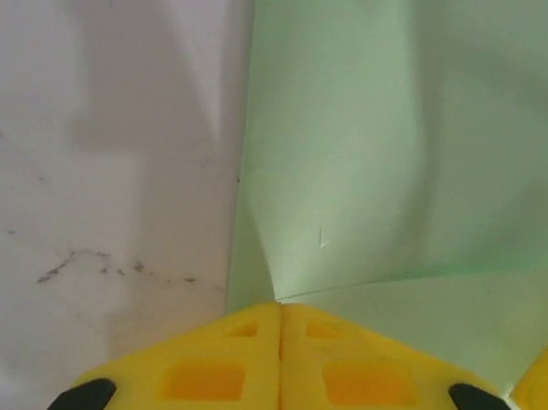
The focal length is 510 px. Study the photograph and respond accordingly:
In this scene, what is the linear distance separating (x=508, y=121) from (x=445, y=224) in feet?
0.09

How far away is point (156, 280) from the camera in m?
0.08

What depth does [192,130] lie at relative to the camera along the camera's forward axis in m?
0.08

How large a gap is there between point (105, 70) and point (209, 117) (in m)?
0.02

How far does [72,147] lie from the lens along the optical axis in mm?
72

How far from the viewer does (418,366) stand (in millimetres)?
68

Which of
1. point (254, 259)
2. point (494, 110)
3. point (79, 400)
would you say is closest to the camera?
point (79, 400)

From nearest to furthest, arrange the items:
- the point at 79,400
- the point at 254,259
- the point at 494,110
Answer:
1. the point at 79,400
2. the point at 254,259
3. the point at 494,110

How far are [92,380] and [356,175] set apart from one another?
0.189ft

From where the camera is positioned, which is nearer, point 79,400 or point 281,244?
point 79,400

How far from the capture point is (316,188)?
9.3 centimetres

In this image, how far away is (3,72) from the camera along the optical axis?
66mm

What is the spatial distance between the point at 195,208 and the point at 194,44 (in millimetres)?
26

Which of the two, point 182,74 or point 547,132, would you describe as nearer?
point 182,74

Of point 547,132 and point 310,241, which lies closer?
point 310,241

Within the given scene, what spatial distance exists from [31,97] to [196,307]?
4.2 cm

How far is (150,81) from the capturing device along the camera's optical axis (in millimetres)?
75

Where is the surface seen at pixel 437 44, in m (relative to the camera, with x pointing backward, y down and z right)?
(-0.100, -0.033, 0.033)

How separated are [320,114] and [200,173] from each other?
0.081ft

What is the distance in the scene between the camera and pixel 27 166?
0.230ft

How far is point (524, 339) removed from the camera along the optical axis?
5.05 inches

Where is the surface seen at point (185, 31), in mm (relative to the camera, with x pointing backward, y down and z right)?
(-76, -27, -14)

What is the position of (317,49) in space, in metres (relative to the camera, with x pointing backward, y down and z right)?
(-0.088, -0.027, 0.008)
